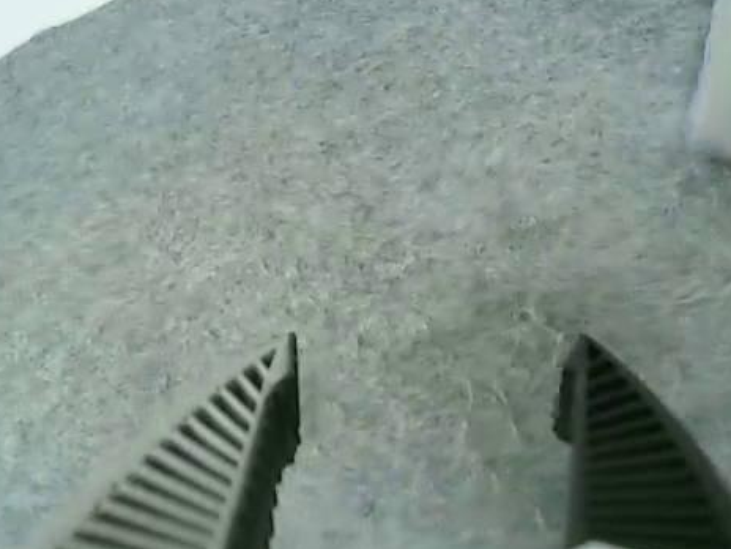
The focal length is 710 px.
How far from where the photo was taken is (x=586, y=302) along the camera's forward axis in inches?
11.79

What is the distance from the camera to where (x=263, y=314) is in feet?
1.077

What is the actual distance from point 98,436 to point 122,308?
0.198 feet

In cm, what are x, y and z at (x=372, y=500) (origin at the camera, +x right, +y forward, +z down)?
(0.3, 28.4, 8.7)

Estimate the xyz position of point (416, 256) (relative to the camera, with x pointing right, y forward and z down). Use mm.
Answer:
(23, 315, -8)

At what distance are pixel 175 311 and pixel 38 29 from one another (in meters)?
0.232

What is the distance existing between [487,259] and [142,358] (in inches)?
6.38

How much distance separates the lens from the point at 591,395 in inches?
4.81

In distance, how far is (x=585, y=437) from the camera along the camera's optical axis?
0.113 metres

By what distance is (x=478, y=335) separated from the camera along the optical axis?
0.300 metres

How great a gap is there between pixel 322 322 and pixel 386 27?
0.550ft

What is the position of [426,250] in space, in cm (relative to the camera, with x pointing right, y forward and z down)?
(2.7, 31.6, -1.1)

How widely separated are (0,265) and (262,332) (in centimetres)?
14.6

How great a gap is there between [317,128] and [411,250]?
0.305 ft

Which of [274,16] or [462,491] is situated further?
[274,16]

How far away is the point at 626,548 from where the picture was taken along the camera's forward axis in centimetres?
9.4

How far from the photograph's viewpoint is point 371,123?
0.362m

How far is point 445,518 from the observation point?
27.8cm

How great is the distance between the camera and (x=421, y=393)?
29.5cm
